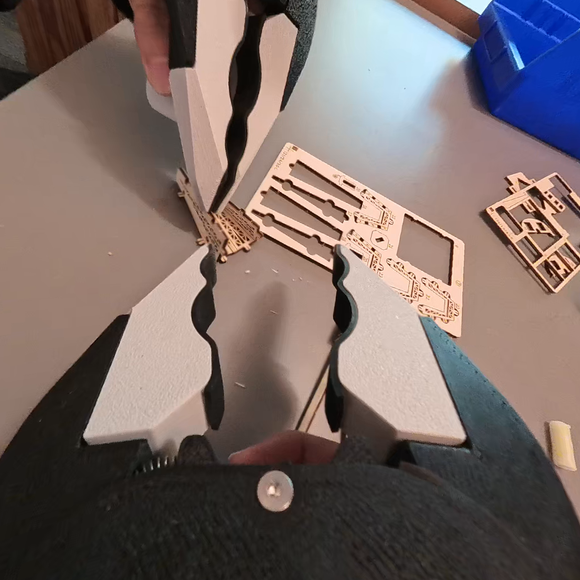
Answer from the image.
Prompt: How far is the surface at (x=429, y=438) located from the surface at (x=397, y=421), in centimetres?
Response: 0.6cm

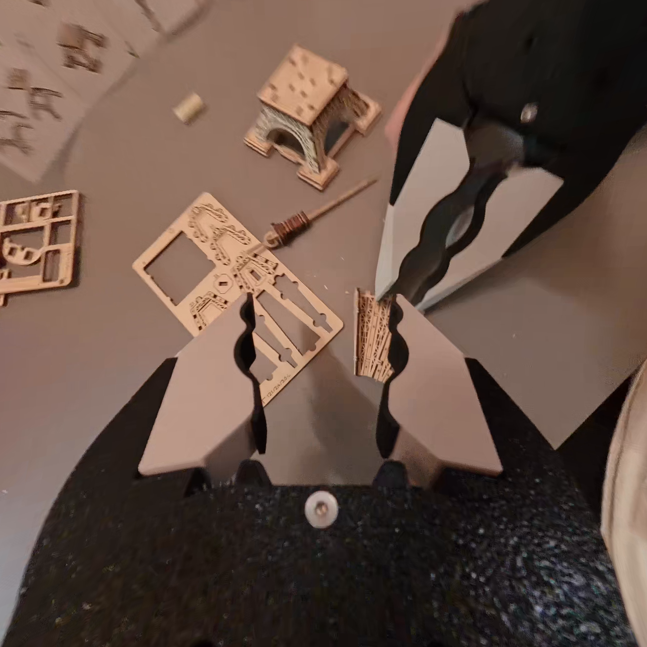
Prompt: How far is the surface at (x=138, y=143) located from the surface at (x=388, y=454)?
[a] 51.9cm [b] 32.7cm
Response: b

